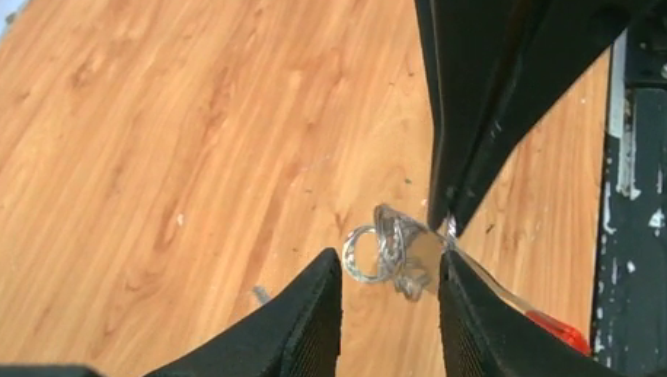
- whether point (613, 268) is farther from the viewer than point (635, 53)
(yes/no)
- no
- In terms of distance to the camera, which is greater: point (8, 227) or point (666, 262)?
- point (8, 227)
- Point (666, 262) to point (8, 227), how far? Answer in inches.
- about 22.9 in
- Give the depth of point (484, 168) relative to the camera. Answer in inches.
- about 5.9 in
- nearer the camera? point (252, 150) or point (583, 336)
- point (583, 336)
